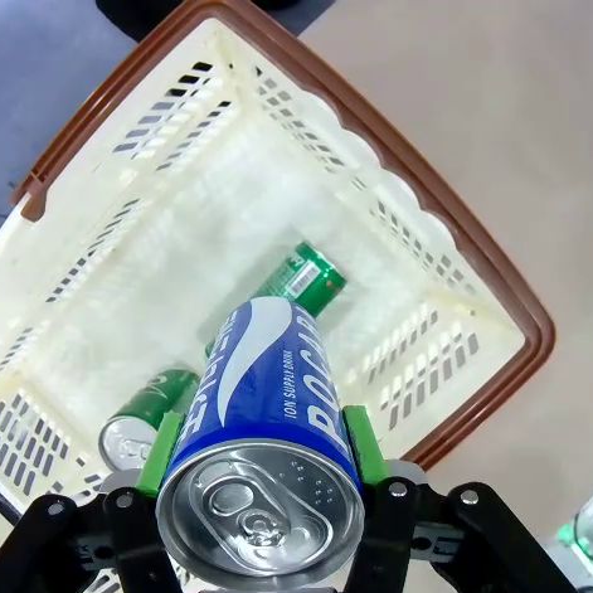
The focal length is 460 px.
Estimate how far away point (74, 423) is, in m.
0.445
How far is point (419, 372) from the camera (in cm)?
29.1
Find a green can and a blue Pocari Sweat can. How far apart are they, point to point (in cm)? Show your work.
Green can: pixel (307, 280), depth ≈ 35.1 cm
Blue Pocari Sweat can: pixel (259, 510), depth ≈ 10.3 cm
Difference across the image ≈ 7.9 cm
Depth difference = 35.1 - 10.3 = 24.8 cm
Distance = √(difference across the image² + depth difference²) = √(7.9² + 24.8²) = 26.0 cm
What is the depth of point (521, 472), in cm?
42.2
